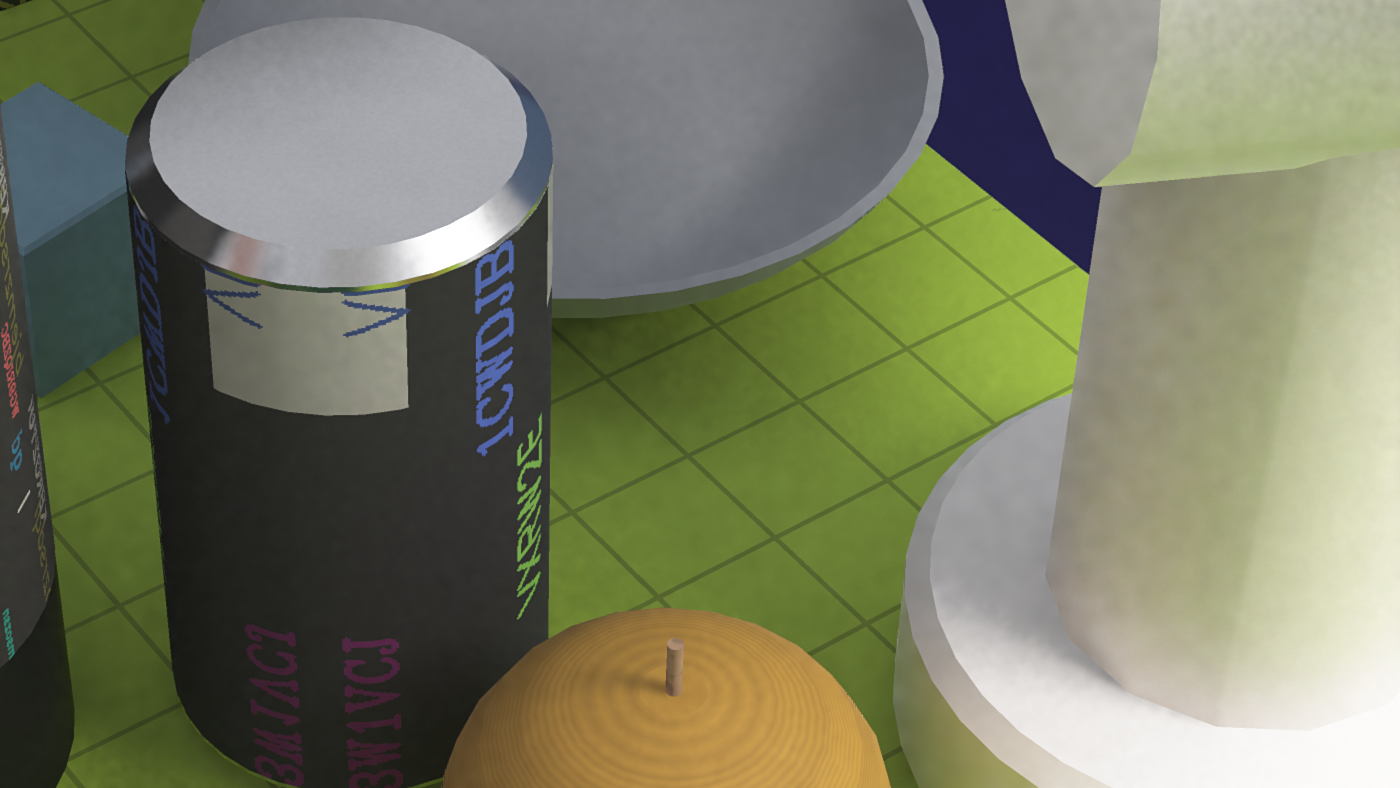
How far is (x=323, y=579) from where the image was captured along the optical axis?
55.9 centimetres

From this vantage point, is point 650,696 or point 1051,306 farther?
point 1051,306

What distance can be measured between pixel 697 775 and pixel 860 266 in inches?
8.23

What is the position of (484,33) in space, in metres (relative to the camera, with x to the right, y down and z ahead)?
(-0.046, -0.078, 0.754)

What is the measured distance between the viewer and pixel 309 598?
0.56m

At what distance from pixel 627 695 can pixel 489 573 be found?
52 millimetres

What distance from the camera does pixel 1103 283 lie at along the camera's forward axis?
54.4 cm

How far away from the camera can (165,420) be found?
0.56 m

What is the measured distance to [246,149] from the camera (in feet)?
1.75

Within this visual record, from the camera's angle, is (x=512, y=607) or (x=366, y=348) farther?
(x=512, y=607)

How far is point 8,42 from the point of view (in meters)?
0.75

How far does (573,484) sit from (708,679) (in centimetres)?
13.2

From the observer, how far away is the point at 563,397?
2.220 ft

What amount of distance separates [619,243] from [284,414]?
17.9 cm

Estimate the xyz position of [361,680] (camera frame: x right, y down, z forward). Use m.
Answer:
(-0.056, 0.047, 0.575)

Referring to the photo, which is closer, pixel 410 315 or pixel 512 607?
pixel 410 315

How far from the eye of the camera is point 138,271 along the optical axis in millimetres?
544
